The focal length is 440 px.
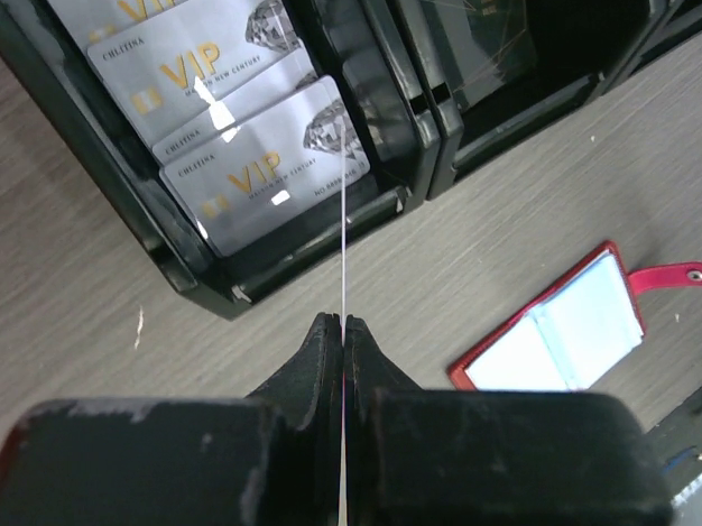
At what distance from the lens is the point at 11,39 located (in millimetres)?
128

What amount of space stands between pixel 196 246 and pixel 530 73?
8.21 inches

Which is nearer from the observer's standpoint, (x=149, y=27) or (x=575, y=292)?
(x=149, y=27)

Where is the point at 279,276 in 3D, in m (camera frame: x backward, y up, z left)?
(-0.211, -0.006, 0.034)

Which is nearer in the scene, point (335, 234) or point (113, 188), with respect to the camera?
point (113, 188)

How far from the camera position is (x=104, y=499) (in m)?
0.03

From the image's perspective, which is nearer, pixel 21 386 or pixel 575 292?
pixel 21 386

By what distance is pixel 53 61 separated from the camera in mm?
139

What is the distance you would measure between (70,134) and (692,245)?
0.43 m

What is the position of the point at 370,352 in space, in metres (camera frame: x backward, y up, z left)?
(-0.101, -0.021, -0.004)

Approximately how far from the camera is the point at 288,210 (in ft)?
0.75

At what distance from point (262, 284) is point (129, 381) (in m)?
0.11

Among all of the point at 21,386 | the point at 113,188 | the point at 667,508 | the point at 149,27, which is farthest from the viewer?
the point at 21,386

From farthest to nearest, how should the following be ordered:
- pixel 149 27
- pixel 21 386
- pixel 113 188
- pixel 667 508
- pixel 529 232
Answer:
pixel 529 232 → pixel 21 386 → pixel 149 27 → pixel 113 188 → pixel 667 508

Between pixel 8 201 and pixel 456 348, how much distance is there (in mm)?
274

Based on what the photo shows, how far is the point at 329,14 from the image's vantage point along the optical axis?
0.19 meters

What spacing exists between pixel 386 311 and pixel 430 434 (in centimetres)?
25.4

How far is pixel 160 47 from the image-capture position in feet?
0.62

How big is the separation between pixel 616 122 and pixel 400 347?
0.693 ft

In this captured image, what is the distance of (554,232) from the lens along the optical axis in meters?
0.31

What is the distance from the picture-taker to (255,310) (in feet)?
0.85

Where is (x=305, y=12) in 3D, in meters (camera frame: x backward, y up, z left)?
(-0.201, 0.115, 0.021)

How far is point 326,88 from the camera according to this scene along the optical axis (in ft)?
0.70
